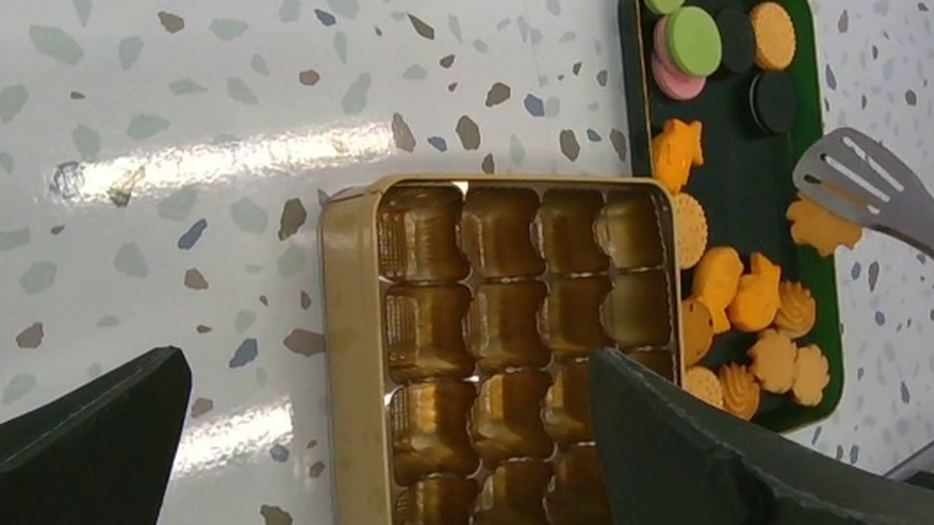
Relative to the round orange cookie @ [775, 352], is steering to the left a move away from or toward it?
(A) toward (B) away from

B

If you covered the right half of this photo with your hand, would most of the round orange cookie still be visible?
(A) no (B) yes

A

